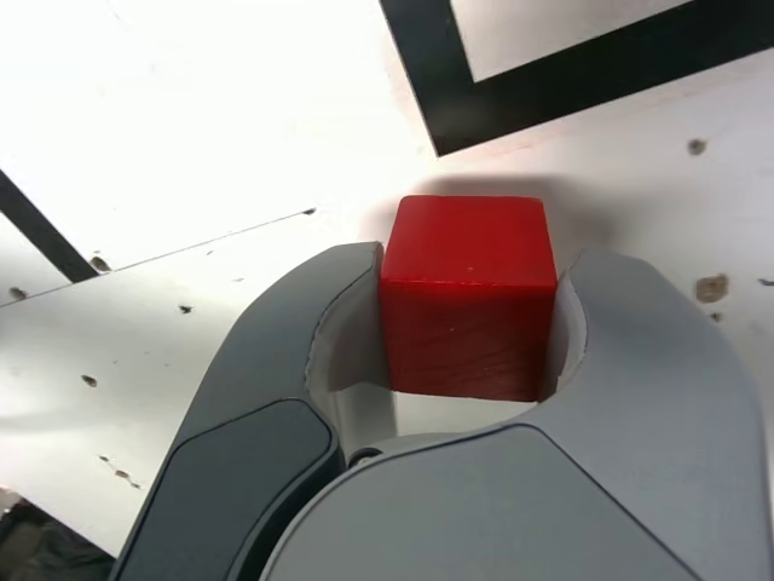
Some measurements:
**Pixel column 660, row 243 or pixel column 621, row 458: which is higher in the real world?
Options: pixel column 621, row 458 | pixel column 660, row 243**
pixel column 621, row 458

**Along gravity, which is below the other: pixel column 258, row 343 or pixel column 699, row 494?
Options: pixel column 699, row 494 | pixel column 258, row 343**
pixel column 258, row 343

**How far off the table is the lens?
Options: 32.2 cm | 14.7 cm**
14.7 cm

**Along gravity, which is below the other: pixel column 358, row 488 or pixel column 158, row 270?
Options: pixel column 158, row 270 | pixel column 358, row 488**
pixel column 158, row 270

